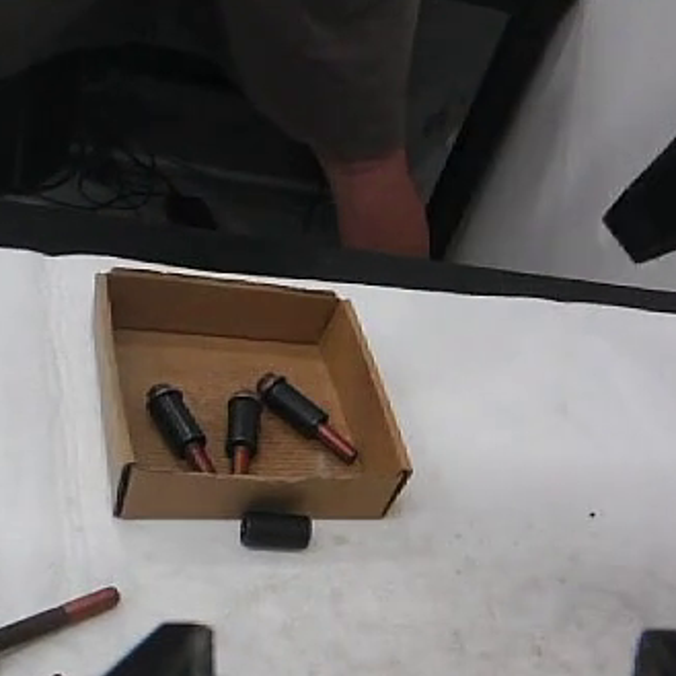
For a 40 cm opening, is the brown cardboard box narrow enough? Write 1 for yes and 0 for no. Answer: 1
